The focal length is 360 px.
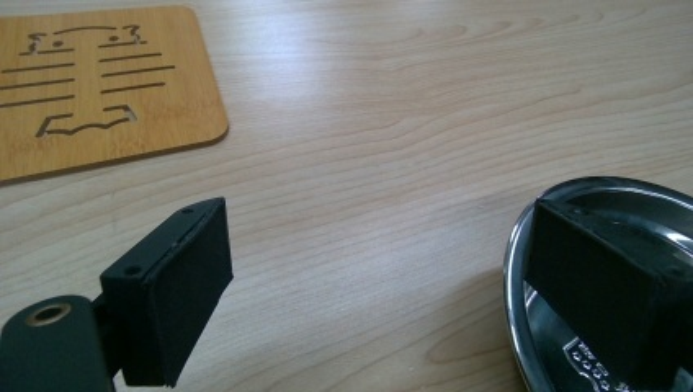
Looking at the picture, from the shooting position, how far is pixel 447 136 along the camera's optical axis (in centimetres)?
22.3

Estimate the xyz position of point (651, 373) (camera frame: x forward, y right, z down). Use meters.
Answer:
(0.065, 0.056, 0.032)

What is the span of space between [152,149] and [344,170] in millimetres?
101

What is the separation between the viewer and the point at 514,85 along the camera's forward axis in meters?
0.264

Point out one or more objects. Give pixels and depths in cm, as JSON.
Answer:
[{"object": "bowl", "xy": [620, 200], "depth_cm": 15.3}]

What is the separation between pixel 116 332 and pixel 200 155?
13.9 cm

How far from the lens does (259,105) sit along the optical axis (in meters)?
0.217

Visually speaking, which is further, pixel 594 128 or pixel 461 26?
pixel 461 26

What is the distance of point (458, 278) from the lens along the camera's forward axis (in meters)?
0.169

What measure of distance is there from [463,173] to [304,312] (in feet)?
0.395

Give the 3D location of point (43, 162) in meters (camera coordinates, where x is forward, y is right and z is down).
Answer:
(0.171, -0.148, -0.016)

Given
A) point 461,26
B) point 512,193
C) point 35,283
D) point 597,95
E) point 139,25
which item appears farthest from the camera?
point 461,26

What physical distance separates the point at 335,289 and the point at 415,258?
0.042 metres

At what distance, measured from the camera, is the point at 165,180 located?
17.8 cm

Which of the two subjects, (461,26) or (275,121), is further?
(461,26)

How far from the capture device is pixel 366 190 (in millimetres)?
191

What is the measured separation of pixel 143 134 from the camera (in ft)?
0.618

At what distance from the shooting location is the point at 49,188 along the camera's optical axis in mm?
168
